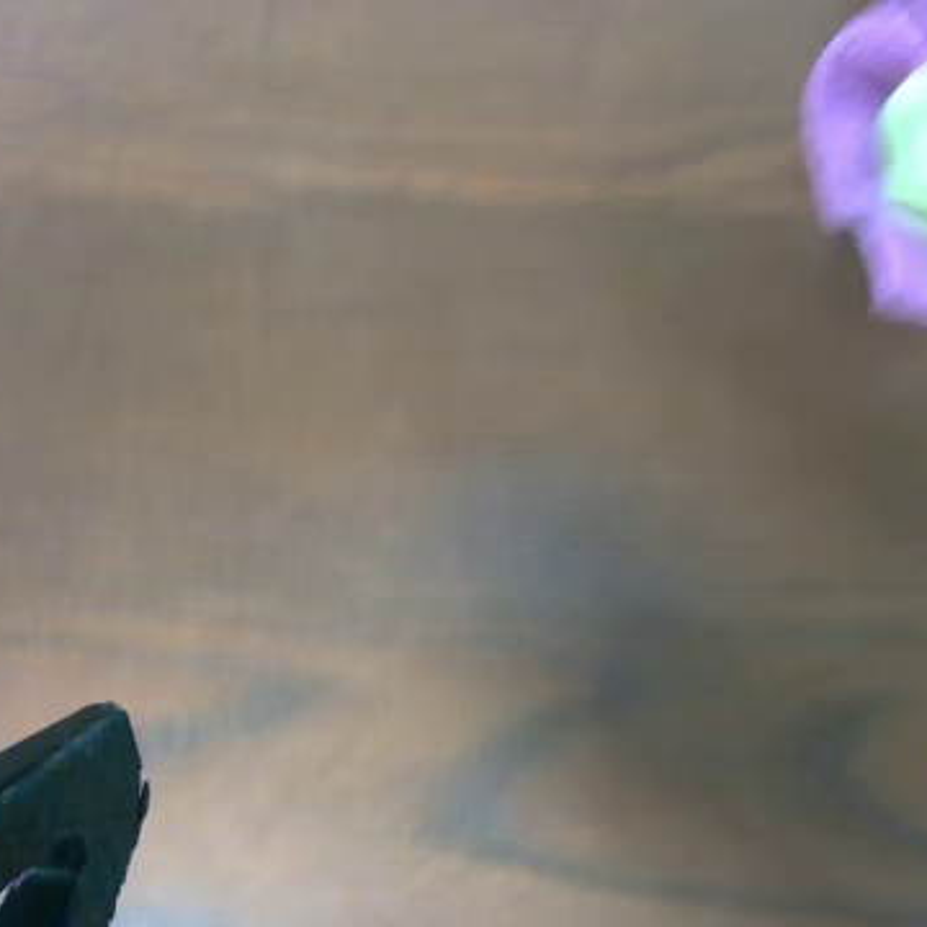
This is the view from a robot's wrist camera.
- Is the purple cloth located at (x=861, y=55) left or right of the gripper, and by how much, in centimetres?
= 12.0 to the right
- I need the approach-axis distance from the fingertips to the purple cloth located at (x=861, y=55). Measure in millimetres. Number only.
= 270
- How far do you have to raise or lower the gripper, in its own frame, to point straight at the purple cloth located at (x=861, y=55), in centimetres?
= 8.0 up
